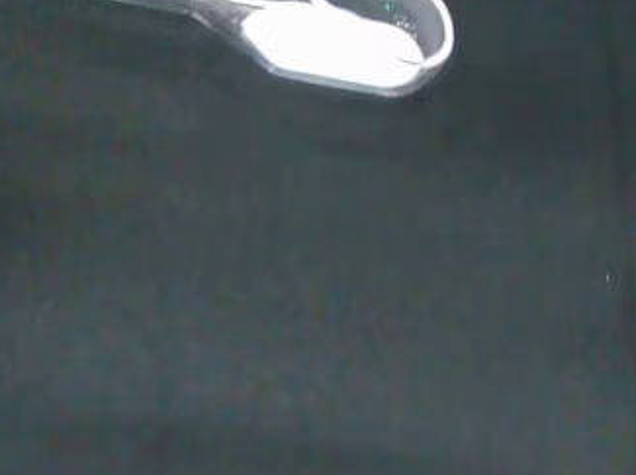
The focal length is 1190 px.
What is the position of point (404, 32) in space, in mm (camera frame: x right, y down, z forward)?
(24, -58, 338)

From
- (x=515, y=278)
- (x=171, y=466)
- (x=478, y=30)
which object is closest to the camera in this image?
(x=171, y=466)

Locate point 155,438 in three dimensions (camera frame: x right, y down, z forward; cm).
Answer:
(-3.8, 4.7, 27.5)

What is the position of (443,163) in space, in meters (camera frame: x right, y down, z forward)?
(0.034, -0.020, 0.327)

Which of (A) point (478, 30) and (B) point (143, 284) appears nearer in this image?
(B) point (143, 284)

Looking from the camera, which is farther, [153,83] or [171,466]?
[153,83]

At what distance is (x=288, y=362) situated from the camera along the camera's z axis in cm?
29.0

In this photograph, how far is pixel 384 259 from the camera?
309 mm

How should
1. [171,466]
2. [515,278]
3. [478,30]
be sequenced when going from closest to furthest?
[171,466] → [515,278] → [478,30]

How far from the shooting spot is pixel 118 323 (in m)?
0.289

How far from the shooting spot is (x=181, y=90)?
326 mm

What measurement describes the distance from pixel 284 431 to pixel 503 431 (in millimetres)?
54

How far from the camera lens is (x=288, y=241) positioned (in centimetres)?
30.7

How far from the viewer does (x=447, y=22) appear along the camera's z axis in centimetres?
33.9

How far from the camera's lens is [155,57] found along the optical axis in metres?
0.331

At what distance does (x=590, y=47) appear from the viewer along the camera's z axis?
0.356m

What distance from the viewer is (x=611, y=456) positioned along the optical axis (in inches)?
11.42

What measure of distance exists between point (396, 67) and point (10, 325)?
0.127 meters

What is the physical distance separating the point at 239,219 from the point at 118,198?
0.031m

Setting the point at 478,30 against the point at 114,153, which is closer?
the point at 114,153

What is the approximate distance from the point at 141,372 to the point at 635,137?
15.6 centimetres

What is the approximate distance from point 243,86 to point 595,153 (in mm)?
100

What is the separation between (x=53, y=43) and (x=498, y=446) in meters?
0.160
